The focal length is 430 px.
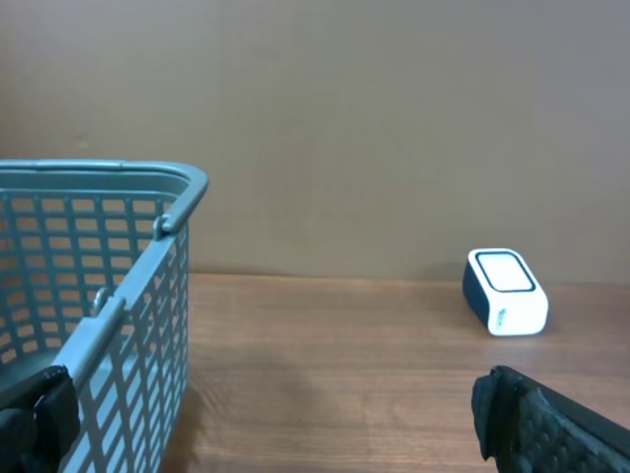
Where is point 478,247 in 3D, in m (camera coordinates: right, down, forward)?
(0.283, 0.020, 0.765)

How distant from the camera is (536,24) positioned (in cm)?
61.4

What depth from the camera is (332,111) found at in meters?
0.66

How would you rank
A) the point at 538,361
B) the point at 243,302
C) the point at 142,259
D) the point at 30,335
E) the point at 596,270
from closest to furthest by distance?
1. the point at 142,259
2. the point at 30,335
3. the point at 538,361
4. the point at 243,302
5. the point at 596,270

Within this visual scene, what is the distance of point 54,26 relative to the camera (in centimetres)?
60.7

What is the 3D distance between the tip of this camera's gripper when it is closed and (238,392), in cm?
47.1

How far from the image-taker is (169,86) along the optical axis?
64.6cm

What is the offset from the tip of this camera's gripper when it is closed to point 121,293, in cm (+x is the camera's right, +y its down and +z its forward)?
(-10.3, -0.1, 14.2)

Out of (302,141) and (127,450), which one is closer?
(127,450)

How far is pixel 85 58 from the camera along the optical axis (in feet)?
2.06

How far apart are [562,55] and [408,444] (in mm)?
569

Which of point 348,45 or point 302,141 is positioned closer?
point 348,45

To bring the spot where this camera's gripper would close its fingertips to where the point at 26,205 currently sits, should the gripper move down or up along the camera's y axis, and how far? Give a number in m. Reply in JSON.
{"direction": "up", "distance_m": 0.070}

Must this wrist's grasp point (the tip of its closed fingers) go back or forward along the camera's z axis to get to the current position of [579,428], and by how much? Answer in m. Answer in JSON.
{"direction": "back", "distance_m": 0.024}

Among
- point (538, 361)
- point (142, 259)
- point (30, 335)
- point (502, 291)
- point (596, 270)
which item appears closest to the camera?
point (142, 259)

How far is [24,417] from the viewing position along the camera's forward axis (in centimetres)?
7.2

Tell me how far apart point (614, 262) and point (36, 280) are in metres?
0.91

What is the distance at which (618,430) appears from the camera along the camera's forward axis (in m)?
0.07

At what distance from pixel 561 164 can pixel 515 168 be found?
7.0 cm

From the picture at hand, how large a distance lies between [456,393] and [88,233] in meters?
0.48

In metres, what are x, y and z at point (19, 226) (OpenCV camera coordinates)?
(-0.347, -0.012, 0.471)

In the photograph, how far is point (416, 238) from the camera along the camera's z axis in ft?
2.48

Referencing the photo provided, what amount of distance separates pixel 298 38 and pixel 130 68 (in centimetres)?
26.2

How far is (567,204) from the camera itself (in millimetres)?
730

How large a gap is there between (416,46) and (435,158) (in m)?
0.17

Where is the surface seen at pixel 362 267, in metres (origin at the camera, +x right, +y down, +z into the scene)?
(0.085, 0.056, 0.782)

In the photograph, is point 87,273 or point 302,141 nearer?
point 87,273
